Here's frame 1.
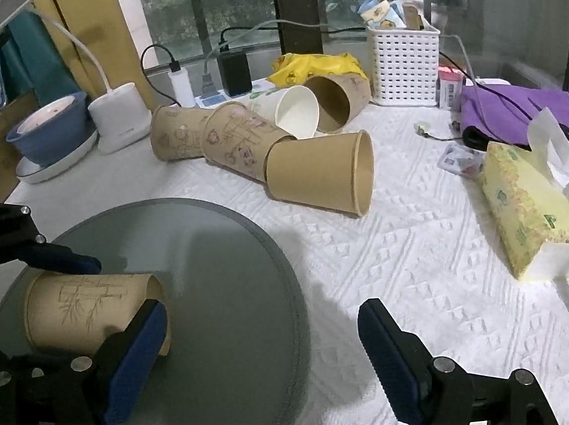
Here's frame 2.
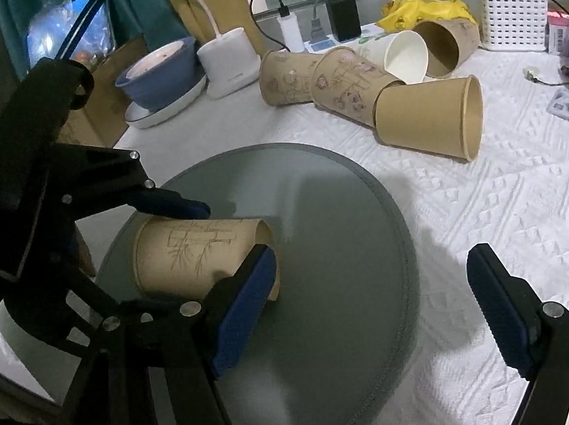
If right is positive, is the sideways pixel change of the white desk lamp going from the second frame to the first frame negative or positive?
negative
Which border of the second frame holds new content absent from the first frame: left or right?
left
